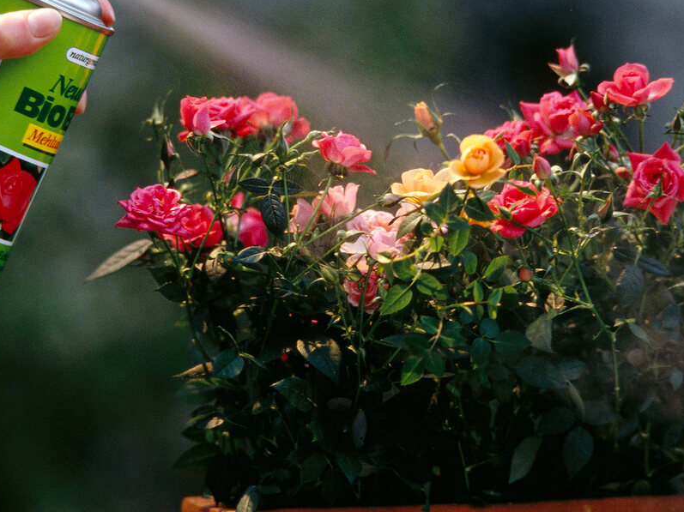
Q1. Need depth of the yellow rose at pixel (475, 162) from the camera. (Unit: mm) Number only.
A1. 421

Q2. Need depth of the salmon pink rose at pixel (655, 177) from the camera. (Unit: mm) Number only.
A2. 448

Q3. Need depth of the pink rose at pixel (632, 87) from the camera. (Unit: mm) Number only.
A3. 463

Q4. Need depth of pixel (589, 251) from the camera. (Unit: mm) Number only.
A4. 470

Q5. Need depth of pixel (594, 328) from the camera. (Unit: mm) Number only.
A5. 472

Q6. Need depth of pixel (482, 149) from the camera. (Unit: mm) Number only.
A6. 422

